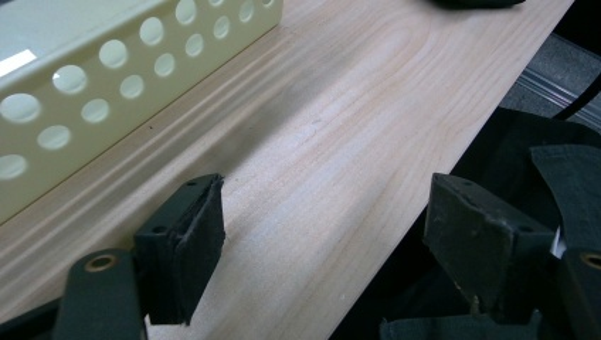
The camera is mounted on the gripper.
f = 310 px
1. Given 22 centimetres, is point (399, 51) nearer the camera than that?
yes
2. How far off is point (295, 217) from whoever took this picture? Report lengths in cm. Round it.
12 centimetres
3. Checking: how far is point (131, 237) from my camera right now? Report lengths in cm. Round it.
11 centimetres
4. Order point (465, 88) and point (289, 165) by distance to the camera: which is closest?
point (289, 165)
